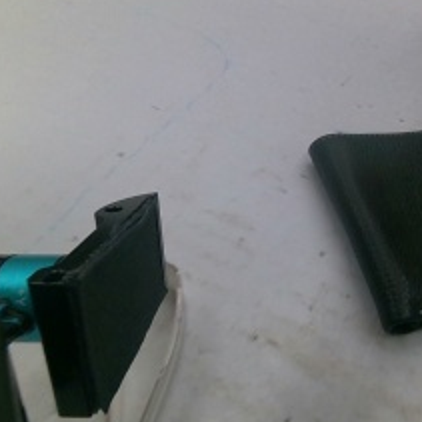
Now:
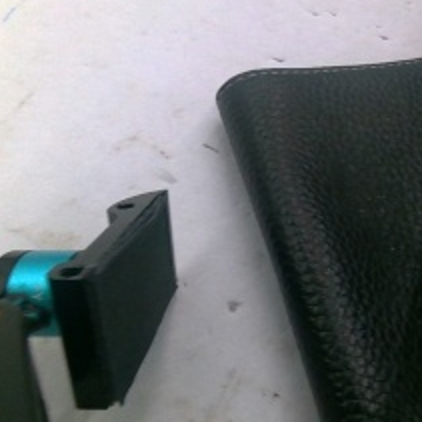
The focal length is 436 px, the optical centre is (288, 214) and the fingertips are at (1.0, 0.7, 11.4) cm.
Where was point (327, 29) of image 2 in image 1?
[367, 115]
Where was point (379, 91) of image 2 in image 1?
[399, 146]
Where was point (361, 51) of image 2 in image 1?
[388, 127]
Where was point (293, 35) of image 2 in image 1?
[346, 118]
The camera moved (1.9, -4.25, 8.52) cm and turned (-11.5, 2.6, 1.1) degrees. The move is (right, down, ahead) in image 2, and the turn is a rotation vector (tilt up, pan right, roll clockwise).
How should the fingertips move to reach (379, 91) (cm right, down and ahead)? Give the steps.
In image 1: (399, 146)
Lens distortion: small
Without the rotation = (399, 146) rotated by (11.5, -2.6, -1.1) degrees = (381, 51)
Parallax in y = 51 - 91 = -40 px
Pixels from centre = 51 - 214 = -163 px
Depth = (focal length · move down - pixels from centre · move ahead) / parallax = (436 · (-4.25) - (-163) · 8.52) / (-40) = (-1853 - (-1388.76)) / (-40) = -464.24 / (-40) = 11.6 cm
Right of the camera = (x - centre x) · depth / focal length = (379 - 288) · 11.6 / 436 = 2.4 cm
Down from the camera = (y - centre y) · depth / focal length = (91 - 214) · 11.6 / 436 = -3.3 cm
Offset = (right, down, depth) - fingertips = (2.4, -3.3, 11.6) - (1.0, 0.7, 11.4) = (1.4, -4.0, 0.2) cm
Would the fingertips close on that exact spot? no
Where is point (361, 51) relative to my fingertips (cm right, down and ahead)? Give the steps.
In image 1: (388, 127)
Lens distortion: small, but the point shifts too little to triangulate reliably
Estimated depth ≈ 15.1 cm
Right of the camera = (x - centre x) · depth / focal length = (361 - 288) · 15.1 / 436 = 2.5 cm
Down from the camera = (y - centre y) · depth / focal length = (51 - 214) · 15.1 / 436 = -5.6 cm
Offset = (right, down, depth) - fingertips = (2.5, -5.6, 15.1) - (1.0, 0.7, 11.4) = (1.5, -6.3, 3.7) cm
Would the fingertips close on that exact spot? no
